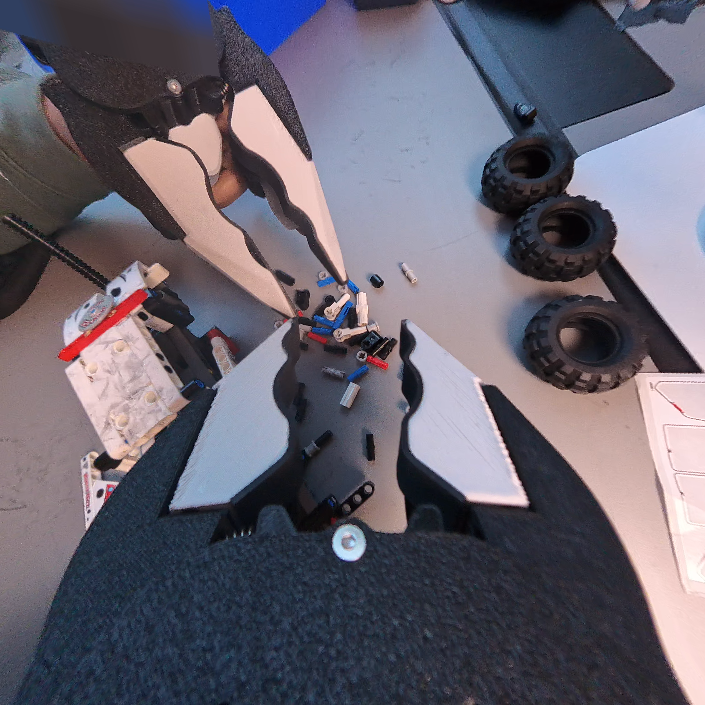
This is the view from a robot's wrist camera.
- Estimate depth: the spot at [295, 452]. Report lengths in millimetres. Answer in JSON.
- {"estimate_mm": 75}
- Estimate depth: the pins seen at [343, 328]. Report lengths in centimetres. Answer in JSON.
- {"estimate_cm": 21.6}
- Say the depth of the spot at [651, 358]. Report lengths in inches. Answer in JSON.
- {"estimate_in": 6.7}
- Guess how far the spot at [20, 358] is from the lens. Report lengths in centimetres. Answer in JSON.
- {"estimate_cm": 27.4}
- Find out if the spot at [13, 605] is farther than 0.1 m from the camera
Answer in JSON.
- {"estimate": true}
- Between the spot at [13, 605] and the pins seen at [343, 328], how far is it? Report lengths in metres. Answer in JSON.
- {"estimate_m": 0.295}
